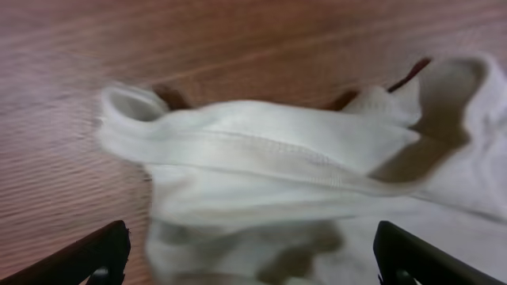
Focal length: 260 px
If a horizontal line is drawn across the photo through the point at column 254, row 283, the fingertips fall above it.
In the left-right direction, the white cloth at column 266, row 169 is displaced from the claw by 0.6 cm to the right.
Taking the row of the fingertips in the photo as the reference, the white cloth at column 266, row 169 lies above it.
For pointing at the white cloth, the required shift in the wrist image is up.
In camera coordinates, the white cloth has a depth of 10.7 cm.
